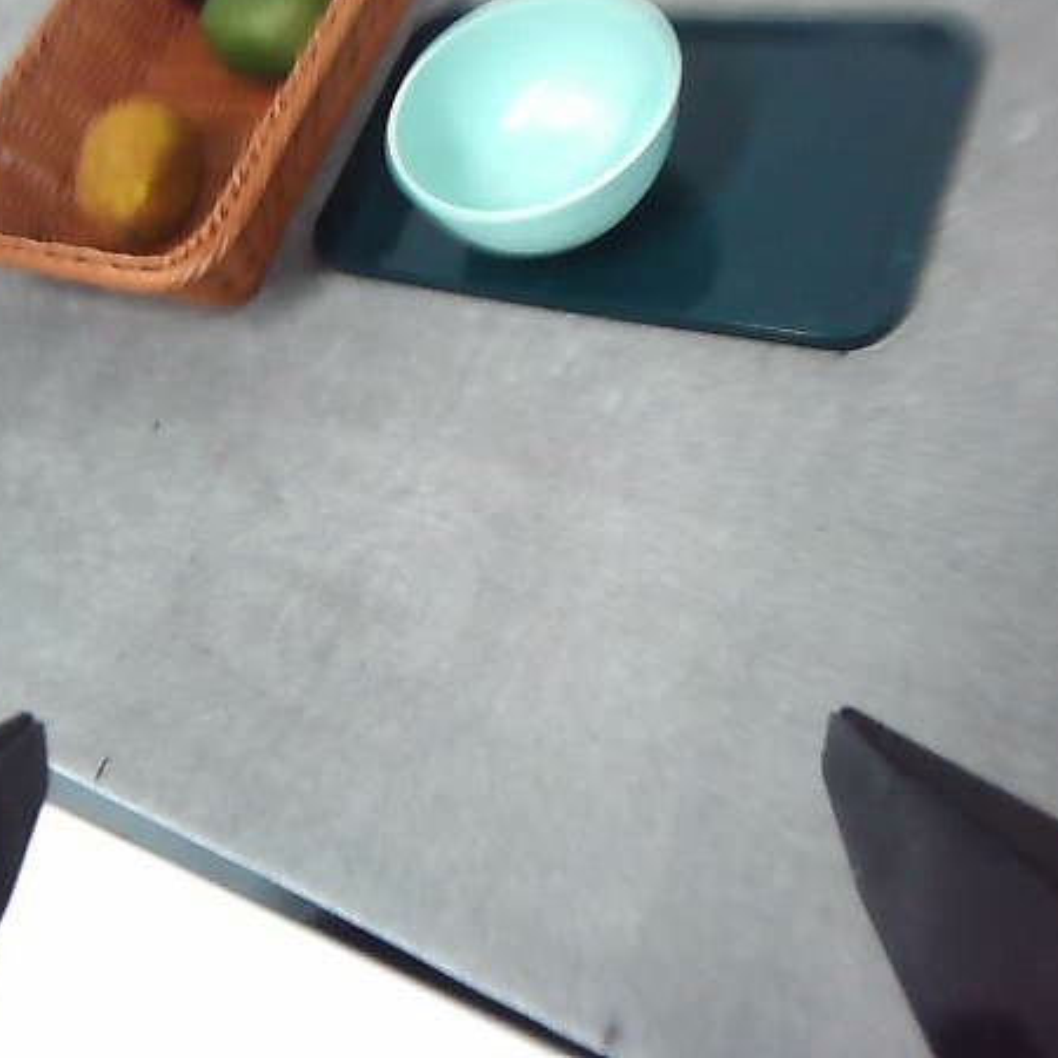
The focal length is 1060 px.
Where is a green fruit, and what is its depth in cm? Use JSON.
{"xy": [266, 15], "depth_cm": 51.2}
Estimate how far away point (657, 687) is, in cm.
36.6
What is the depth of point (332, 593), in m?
0.42
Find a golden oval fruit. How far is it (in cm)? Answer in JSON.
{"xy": [135, 165], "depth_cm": 50.1}
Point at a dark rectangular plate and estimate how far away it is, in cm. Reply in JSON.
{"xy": [817, 189], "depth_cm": 42.5}
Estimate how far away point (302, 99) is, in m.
0.47
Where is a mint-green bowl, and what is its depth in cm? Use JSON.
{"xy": [534, 114], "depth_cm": 47.9}
